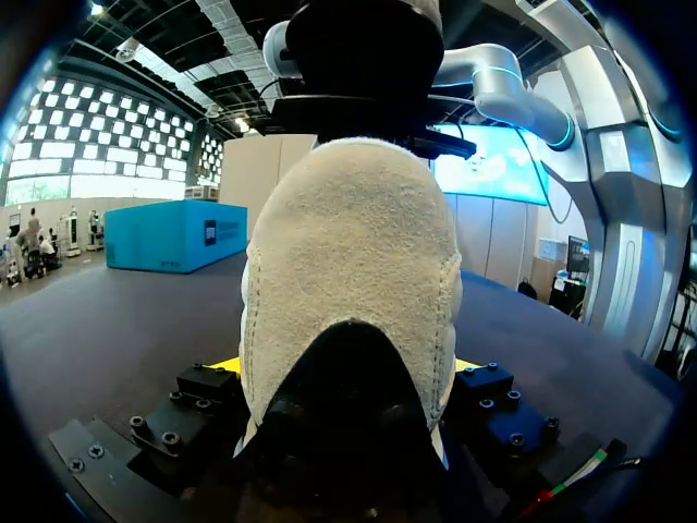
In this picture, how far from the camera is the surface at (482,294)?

1.1ft

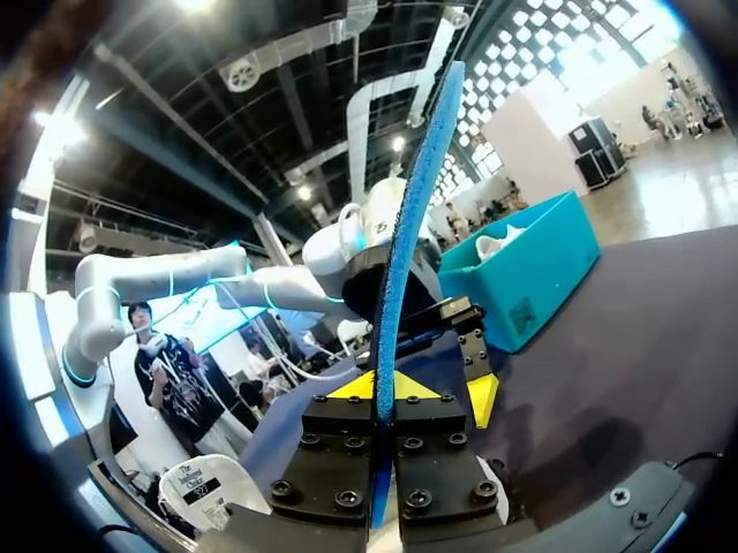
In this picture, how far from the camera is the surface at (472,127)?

18.0ft

